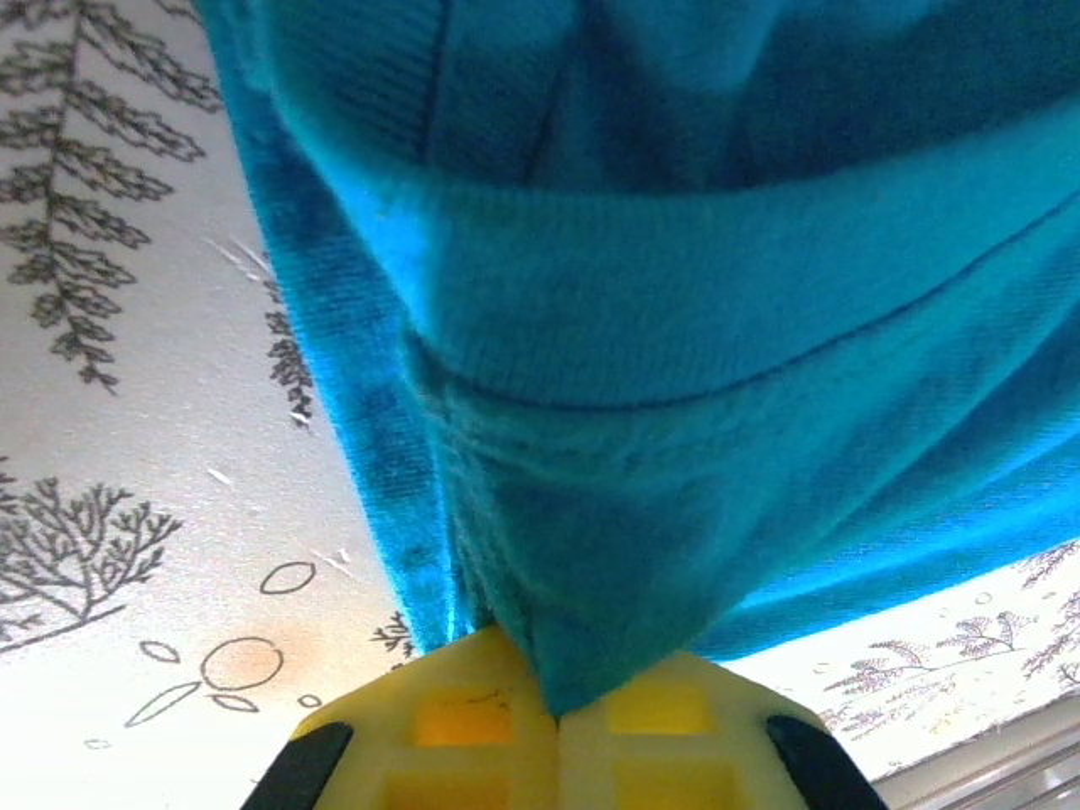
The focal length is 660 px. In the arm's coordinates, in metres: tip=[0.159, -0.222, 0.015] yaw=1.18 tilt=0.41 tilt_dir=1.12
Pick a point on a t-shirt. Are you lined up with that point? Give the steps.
T-shirt: pixel (675, 338)
Going straight down, the gripper lands at: (553, 637)
Offset right in the image ≈ 0.010 m
Offset up in the image ≈ 0.049 m
Image right, in the arm's axes = (cos(yaw), sin(yaw)) = (cos(1.18), sin(1.18)) = (0.381, 0.925)
Image up, in the arm's axes = (-sin(yaw), cos(yaw)) = (-0.925, 0.381)
Move = offset right * image right + offset up * image up = 0.010 * (0.381, 0.925) + 0.049 * (-0.925, 0.381) = (-0.042, 0.028) m
Goal = tip + move = (0.159, -0.222) + (-0.042, 0.028) = (0.117, -0.194) m
Distance to move = sqrt((-0.042)^2 + 0.028^2) = 0.050 m
Lined up (within 0.02 m)? 0.050 >= 0.02, so no
